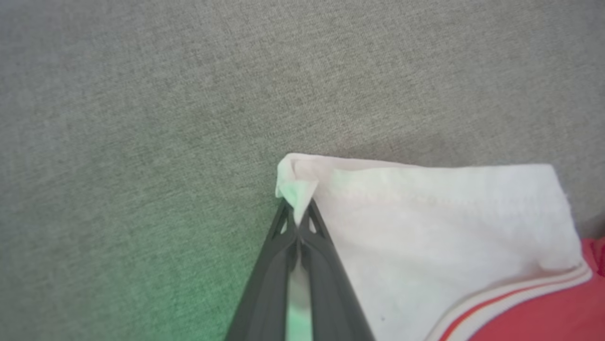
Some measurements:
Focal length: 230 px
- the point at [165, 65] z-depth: 10.9 centimetres
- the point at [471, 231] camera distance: 11.1 centimetres
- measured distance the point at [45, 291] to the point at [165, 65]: 11.3 centimetres
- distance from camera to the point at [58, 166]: 9.8 centimetres
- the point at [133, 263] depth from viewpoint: 9.9 centimetres
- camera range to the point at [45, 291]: 9.3 centimetres
